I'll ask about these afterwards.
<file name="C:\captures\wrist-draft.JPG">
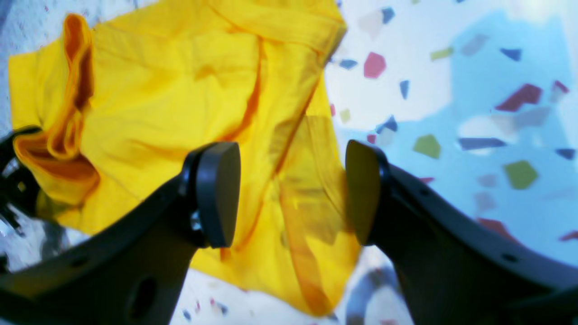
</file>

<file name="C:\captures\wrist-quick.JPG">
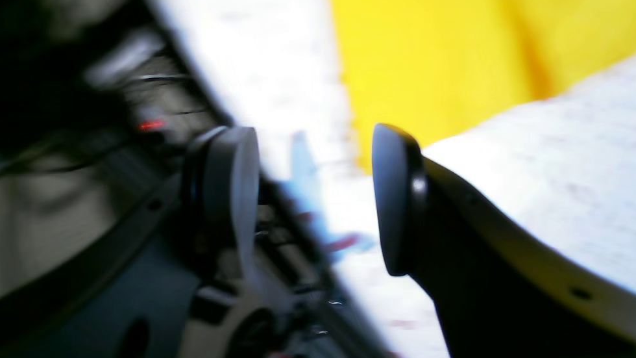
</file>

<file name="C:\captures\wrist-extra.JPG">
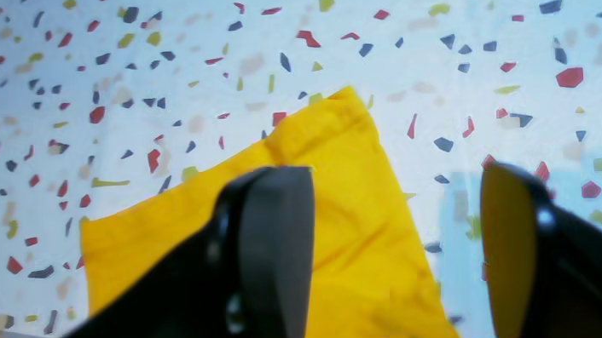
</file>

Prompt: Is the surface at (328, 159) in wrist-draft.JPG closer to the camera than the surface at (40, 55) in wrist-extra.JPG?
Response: yep

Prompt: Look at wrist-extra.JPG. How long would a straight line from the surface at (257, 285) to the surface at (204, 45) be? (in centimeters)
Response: 29.0 centimeters

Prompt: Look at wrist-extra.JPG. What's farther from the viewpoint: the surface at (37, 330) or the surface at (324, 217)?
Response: the surface at (37, 330)

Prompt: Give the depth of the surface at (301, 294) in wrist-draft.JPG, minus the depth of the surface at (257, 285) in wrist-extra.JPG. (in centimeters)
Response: 6.9 centimeters

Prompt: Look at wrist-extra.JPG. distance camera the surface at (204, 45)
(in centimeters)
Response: 34.9 centimeters

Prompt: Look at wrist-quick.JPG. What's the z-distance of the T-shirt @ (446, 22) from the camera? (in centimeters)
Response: 23.7 centimeters

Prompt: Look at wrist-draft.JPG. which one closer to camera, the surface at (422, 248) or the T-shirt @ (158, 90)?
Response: the surface at (422, 248)

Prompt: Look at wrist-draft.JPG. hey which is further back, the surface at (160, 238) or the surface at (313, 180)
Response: the surface at (313, 180)

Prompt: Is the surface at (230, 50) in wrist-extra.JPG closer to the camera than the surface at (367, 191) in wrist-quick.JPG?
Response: nope

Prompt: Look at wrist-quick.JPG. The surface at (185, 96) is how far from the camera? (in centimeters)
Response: 17.6 centimeters

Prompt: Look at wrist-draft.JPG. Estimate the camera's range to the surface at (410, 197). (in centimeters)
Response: 7.3 centimeters

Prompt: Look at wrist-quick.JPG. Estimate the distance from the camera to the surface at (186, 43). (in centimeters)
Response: 17.2 centimeters

